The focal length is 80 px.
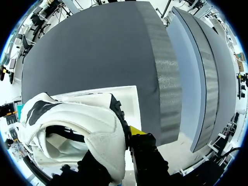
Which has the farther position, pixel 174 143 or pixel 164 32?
pixel 174 143

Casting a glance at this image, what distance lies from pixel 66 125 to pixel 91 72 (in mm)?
313

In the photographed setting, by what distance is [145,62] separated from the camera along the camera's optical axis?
319mm

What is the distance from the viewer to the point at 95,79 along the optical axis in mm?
334

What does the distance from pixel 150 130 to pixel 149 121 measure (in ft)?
0.161

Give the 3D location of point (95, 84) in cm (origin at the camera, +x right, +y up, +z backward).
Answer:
(-12.1, 4.6, -33.5)

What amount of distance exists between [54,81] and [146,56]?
1.669ft

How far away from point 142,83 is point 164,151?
1.309 feet

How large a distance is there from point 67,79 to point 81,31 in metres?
0.294

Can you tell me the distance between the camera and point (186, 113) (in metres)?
0.347

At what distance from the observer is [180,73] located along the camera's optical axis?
0.316 metres

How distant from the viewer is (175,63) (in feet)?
1.028

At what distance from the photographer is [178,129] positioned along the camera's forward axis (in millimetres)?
333

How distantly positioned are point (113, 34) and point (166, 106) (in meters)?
0.424

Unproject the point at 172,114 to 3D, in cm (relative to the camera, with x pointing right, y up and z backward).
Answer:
(23.1, -9.2, -33.0)

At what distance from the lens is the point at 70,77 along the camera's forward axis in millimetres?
340

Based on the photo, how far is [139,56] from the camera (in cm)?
31.9

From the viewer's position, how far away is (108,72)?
329mm

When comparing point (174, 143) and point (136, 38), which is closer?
point (136, 38)

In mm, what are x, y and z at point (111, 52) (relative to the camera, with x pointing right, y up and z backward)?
(-51, 185, -323)
